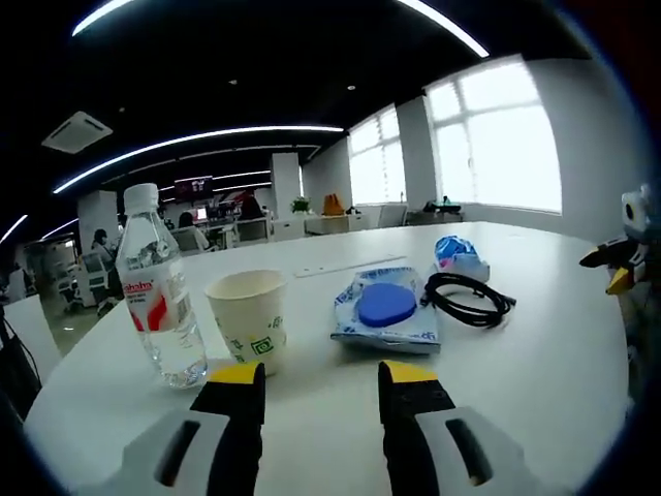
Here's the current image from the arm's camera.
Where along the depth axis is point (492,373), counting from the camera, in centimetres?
approx. 13.2 cm
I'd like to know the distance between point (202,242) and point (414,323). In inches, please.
approx. 119.5 in
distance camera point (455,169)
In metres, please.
approx. 2.267 m
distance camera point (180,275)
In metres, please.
approx. 0.152 m
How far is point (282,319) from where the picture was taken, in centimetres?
approx. 17.8 cm
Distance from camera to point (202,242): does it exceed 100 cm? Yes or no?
yes
